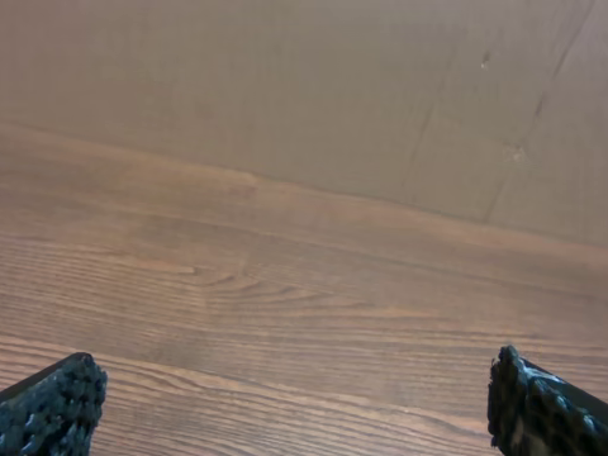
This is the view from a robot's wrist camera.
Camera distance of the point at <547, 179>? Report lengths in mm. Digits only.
617

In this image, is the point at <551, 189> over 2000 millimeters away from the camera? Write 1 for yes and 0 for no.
0

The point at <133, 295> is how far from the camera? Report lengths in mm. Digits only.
363

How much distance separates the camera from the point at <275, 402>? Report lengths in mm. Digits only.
301

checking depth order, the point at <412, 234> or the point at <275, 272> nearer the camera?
point at <275, 272>

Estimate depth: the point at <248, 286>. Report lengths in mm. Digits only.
405

